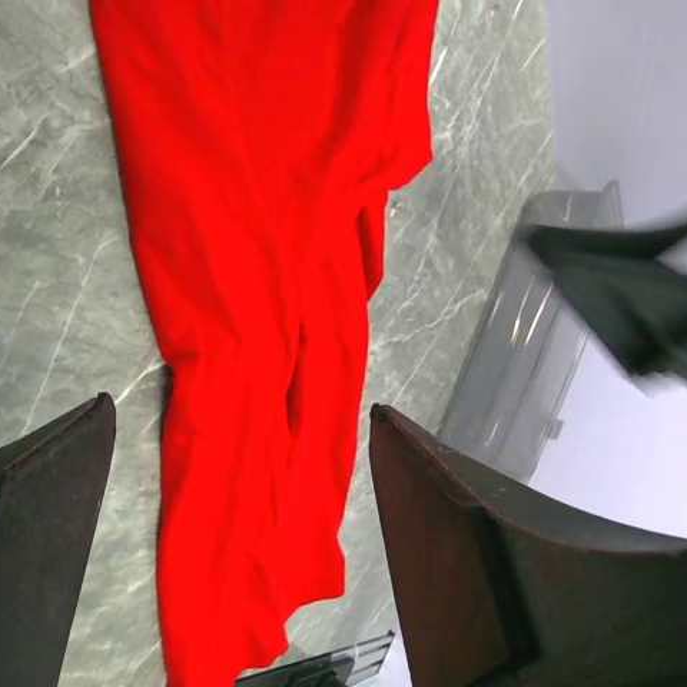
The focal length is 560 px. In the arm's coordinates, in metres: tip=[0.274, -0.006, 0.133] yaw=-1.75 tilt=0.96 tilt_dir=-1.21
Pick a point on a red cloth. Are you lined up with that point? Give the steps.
Red cloth: at (269, 118)
Going straight down, the gripper lands at: (5, 301)
Gap right in the picture ~ 0.146 m
Gap up in the picture ~ 0.062 m
Picture right, in the arm's axes = (cos(yaw), sin(yaw)) = (cos(-1.75), sin(-1.75)) = (-0.178, -0.984)
Picture up, in the arm's axes = (-sin(yaw), cos(yaw)) = (0.984, -0.178)
Move = gap right * picture right + gap up * picture up = 0.146 * (-0.178, -0.984) + 0.062 * (0.984, -0.178) = (0.035, -0.155) m
Goal = tip + move = (0.274, -0.006) + (0.035, -0.155) = (0.309, -0.161) m
Length of the move = sqrt(0.035**2 + (-0.155)**2) = 0.159 m
Lined up (within 0.02 m)? 0.159 >= 0.02, so no
